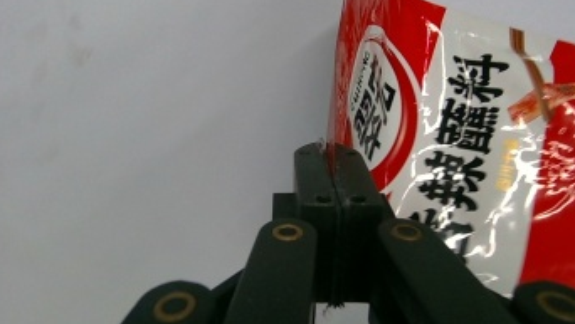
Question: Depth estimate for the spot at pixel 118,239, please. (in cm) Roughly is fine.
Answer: 17 cm

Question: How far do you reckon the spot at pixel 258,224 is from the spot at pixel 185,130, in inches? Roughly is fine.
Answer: 2 in

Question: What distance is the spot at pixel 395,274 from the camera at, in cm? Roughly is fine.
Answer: 7 cm

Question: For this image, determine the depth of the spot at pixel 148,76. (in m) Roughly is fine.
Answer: 0.19 m

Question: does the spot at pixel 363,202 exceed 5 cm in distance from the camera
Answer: yes

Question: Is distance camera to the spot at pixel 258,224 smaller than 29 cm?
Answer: yes

